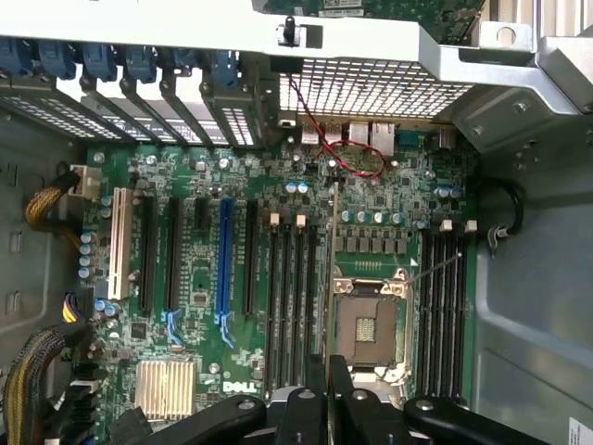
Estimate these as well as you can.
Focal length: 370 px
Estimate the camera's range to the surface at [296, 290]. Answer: The surface at [296, 290] appears at a camera distance of 296 mm.
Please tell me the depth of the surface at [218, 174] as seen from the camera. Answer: From the viewpoint of this photo, the surface at [218, 174] is 298 mm away.
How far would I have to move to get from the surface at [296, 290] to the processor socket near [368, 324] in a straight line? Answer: A straight line from the surface at [296, 290] to the processor socket near [368, 324] would be 65 mm long.
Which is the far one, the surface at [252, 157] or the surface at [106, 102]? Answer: In terms of distance to the camera, between the surface at [252, 157] and the surface at [106, 102] the larger belongs to the surface at [252, 157].
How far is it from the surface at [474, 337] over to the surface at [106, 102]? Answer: The distance from the surface at [474, 337] to the surface at [106, 102] is 317 mm.
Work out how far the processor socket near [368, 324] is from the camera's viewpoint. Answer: From the look of it, the processor socket near [368, 324] is 298 mm from the camera.
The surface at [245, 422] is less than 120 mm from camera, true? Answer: Yes
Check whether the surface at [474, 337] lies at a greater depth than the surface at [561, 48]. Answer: Yes
